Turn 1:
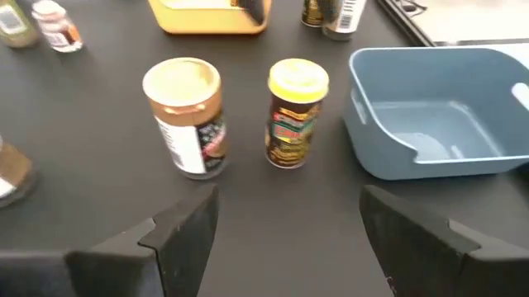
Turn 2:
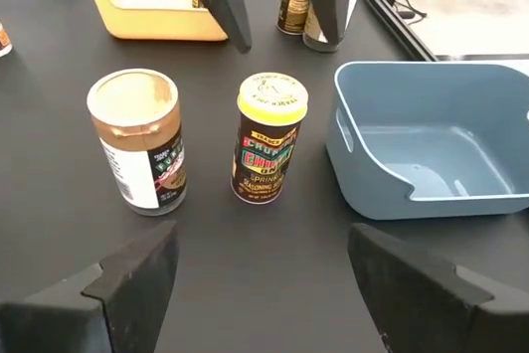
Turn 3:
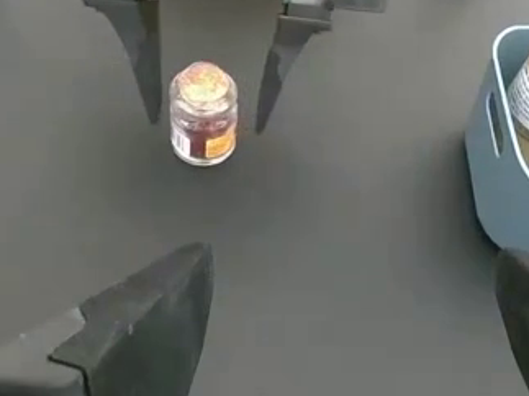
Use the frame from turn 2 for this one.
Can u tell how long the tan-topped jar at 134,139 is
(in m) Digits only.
0.118
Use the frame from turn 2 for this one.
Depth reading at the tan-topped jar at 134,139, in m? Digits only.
0.201
